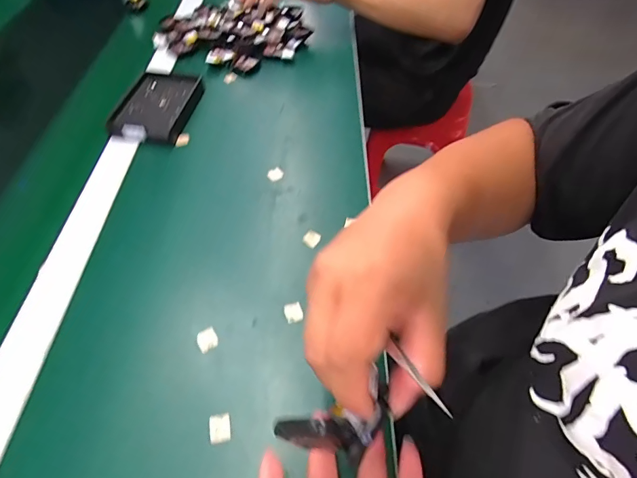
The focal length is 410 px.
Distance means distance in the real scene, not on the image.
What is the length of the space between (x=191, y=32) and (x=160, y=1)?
21.76 inches

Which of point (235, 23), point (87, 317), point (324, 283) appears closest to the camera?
point (324, 283)

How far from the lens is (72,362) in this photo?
1.174ft

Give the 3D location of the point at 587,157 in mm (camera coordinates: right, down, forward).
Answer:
(204, -62, 307)

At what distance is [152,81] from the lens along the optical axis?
1.952ft

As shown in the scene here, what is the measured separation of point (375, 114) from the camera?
1106mm

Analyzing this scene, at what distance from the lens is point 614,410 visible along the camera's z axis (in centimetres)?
21.7

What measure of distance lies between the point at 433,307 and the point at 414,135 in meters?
1.045

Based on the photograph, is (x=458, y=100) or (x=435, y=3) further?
(x=458, y=100)

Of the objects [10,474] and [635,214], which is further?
[10,474]

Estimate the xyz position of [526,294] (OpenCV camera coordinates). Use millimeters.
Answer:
(266, 71, 519)

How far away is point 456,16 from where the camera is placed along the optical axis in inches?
29.56

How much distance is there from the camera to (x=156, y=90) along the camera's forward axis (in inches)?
23.00

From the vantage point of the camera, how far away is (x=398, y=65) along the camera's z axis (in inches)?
38.93

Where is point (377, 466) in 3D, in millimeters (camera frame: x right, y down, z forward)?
(39, 152, 270)

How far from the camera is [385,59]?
0.977 metres

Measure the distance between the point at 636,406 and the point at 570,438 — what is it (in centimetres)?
5.3

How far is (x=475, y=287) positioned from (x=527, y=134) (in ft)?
0.763

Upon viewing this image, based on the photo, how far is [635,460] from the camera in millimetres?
199

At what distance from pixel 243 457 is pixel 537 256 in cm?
40.9

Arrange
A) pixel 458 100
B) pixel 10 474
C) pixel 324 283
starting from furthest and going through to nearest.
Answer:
pixel 458 100, pixel 10 474, pixel 324 283

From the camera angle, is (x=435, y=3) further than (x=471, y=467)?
Yes

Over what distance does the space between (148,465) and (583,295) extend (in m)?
0.333
